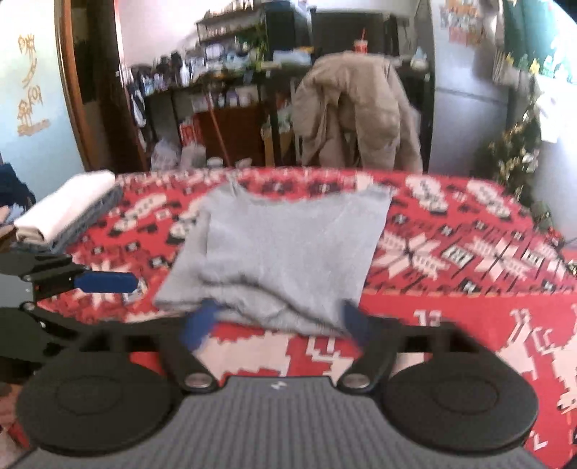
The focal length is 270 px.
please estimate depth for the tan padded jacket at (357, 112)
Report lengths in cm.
94.0
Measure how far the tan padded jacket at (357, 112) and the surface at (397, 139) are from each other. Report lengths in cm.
19.6
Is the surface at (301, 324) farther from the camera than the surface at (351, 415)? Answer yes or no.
yes
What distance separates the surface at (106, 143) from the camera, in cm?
245.6
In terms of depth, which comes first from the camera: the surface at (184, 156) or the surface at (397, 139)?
surface at (397, 139)
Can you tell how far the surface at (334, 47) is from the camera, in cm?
150.9
